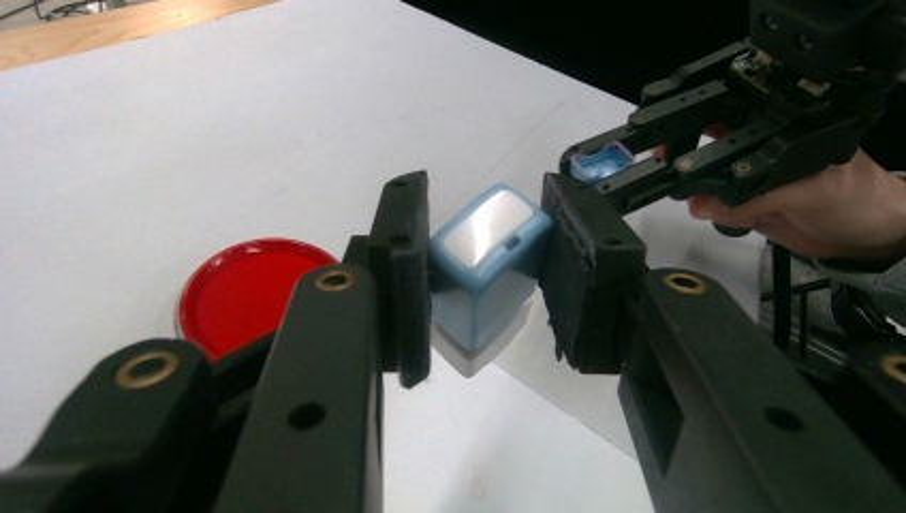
[request] Across, is the small blue stamp block at pixel (488, 246) bigger than 7cm?
A: Yes B: No
[reply] B
